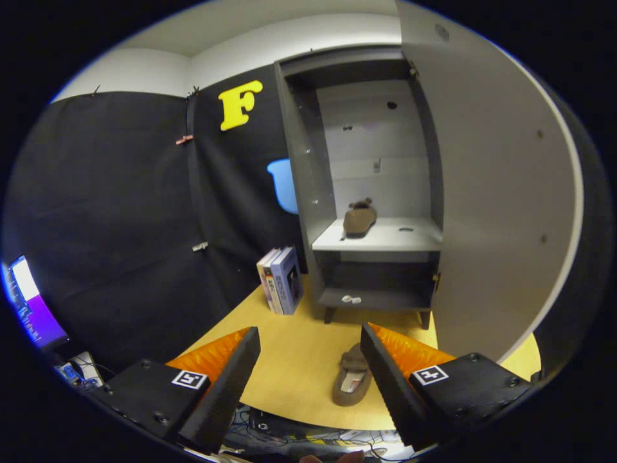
what's the real distance the yellow table at pixel (292, 361) to the grey shoe cabinet at pixel (306, 193) 542 millimetres.
Estimate depth: the grey shoe cabinet at pixel (306, 193). 525 millimetres.
Pixel (129, 231) to pixel (227, 288), how far? 637 millimetres.
Compute the depth of pixel (129, 231) in camera coordinates. 632 millimetres.
What's the spatial distance between pixel (165, 161) and pixel (208, 130)? 267 millimetres.
Taking 390 millimetres as the threshold, is the yellow table at pixel (292, 361) beyond it from the camera? Reply YES or NO. YES.
